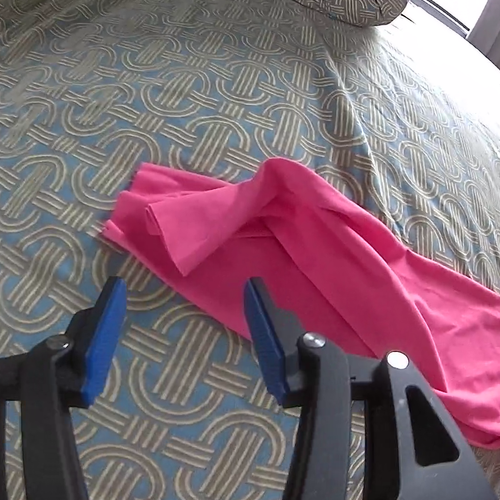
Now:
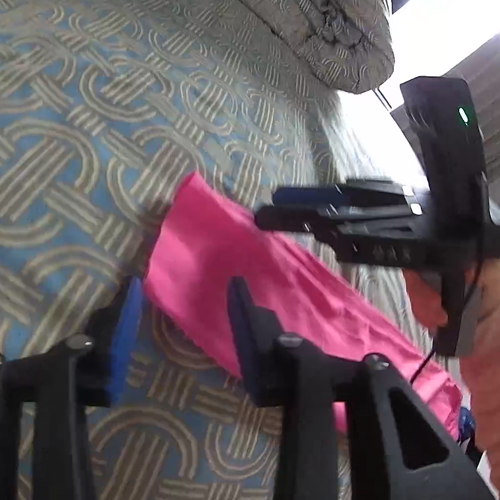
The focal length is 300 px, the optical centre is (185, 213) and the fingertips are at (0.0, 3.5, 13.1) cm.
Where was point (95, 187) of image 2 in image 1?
[62, 186]
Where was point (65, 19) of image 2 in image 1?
[52, 76]
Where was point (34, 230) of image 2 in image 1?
[26, 221]
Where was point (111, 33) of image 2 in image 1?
[89, 71]
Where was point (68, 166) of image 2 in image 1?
[48, 178]
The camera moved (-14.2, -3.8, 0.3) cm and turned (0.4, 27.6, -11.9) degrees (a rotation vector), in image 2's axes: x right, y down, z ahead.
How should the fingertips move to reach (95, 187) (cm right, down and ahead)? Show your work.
In image 1: (62, 186)
Lens distortion: small
With the camera's turn undone = (62, 186) rotated by (-0.4, -27.6, 11.9) degrees = (-155, 122)
Parallax in x = -155 - 95 = -250 px
Pixels from centre = -155 - 185 = -340 px
Depth = (focal length * move right - pixels from centre * move ahead) / parallax = (300 * (-14.2) - (-340) * 0.3) / (-250) = (-4260 - (-102)) / (-250) = -4158 / (-250) = 16.6 cm
Right of the camera = (x - centre x) * depth / focal length = (95 - 185) * 16.6 / 300 = -5.0 cm
Down from the camera = (y - centre y) * depth / focal length = (187 - 213) * 16.6 / 300 = -1.4 cm
From the fingertips = (right, down, depth) - fingertips = (-5.0, -1.4, 16.6) - (0.0, 3.5, 13.1) = (-5.0, -4.9, 3.5) cm
Would closing now pinch that exact spot? no
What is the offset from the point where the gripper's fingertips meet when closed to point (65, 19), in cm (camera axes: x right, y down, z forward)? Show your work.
In image 1: (52, 76)
Lens distortion: noticeable, but triangulation still works here
With the camera's turn undone = (52, 76) rotated by (-0.4, -27.6, 11.9) degrees = (-135, -32)
Parallax in x = -135 - 65 = -200 px
Pixels from centre = -135 - 185 = -320 px
Depth = (focal length * move right - pixels from centre * move ahead) / parallax = (300 * (-14.2) - (-320) * 0.3) / (-200) = (-4260 - (-96)) / (-200) = -4164 / (-200) = 20.8 cm
Right of the camera ≈ -10.6 cm
Down from the camera ≈ -17.2 cm
From the fingertips = (right, down, depth) - fingertips = (-10.6, -17.2, 20.8) - (0.0, 3.5, 13.1) = (-10.6, -20.7, 7.7) cm
Would closing now pinch that exact spot? no
